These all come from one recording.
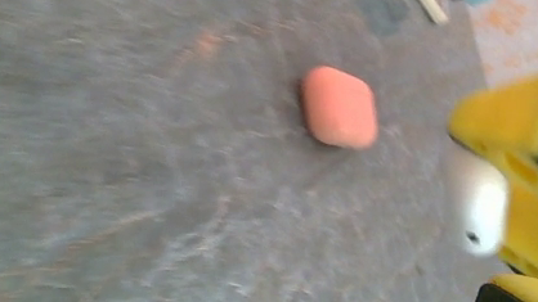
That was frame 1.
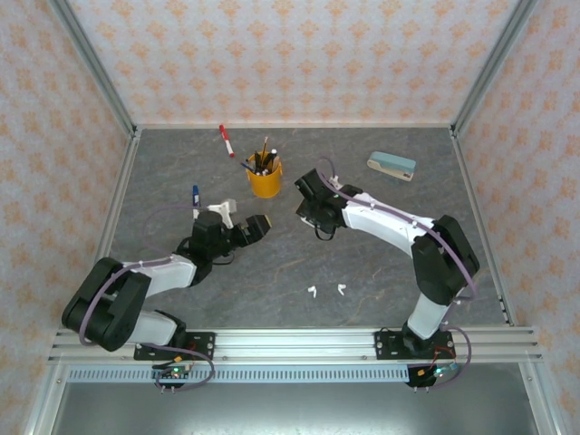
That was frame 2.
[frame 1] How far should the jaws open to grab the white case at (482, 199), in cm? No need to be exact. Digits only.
2
